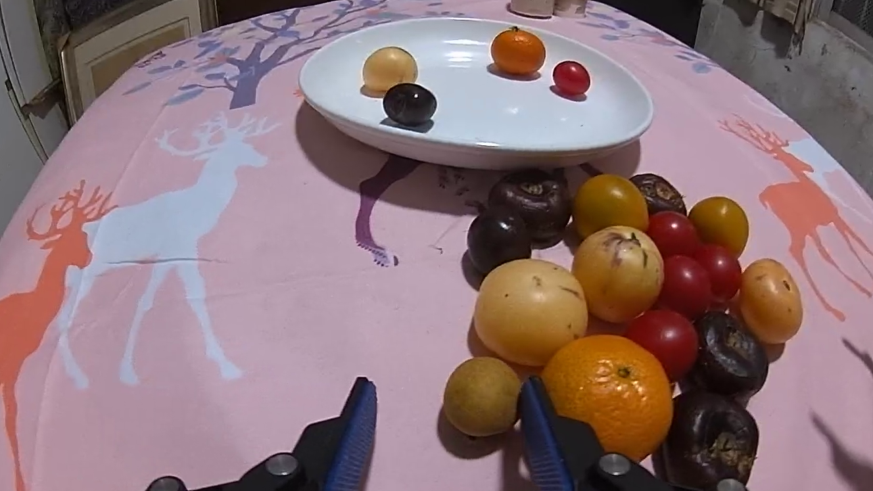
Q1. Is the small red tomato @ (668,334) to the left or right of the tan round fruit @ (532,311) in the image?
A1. Right.

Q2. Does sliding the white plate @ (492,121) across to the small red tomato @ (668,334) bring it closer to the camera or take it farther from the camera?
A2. Closer.

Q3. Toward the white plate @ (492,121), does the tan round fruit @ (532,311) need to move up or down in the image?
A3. Up.

